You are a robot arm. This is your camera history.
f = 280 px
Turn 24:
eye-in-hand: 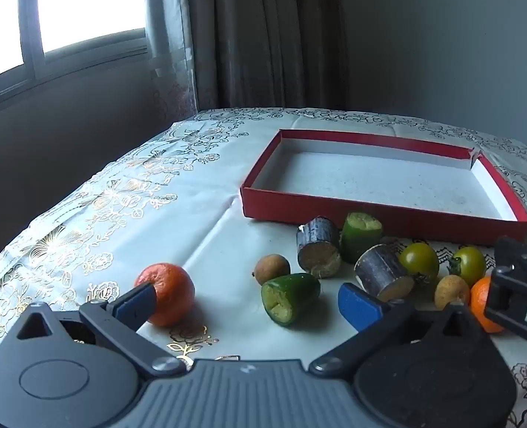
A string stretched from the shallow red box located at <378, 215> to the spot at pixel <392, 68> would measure 45.4 inches.
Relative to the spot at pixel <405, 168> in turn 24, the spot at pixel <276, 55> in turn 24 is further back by 19.6 inches.
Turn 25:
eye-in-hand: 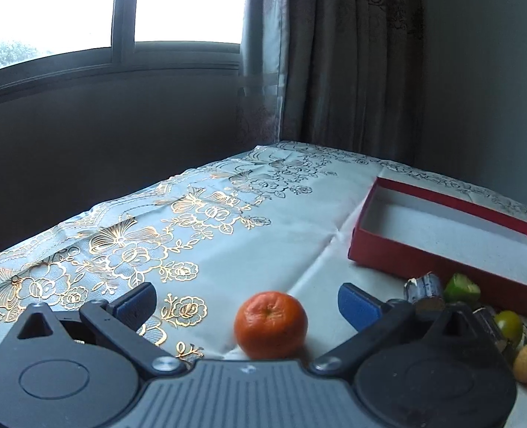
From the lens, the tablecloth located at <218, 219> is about 12.5 inches away.
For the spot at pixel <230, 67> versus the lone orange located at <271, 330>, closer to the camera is the lone orange located at <271, 330>.
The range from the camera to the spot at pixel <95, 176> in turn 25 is 27.3 inches.
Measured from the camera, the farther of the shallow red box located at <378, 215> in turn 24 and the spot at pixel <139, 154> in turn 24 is the spot at pixel <139, 154> in turn 24.
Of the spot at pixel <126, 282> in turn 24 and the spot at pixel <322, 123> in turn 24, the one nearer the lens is the spot at pixel <126, 282> in turn 24.
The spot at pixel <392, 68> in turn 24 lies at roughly 40.7 inches from the camera.
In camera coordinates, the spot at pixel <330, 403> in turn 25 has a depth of 1.9 inches.
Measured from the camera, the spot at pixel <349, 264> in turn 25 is 9.9 inches away.
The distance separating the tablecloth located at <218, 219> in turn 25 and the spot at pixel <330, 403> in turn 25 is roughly 11.0 inches.
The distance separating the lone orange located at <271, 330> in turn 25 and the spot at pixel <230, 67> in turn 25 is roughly 33.2 inches.
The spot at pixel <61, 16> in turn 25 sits 19.0 inches from the camera.
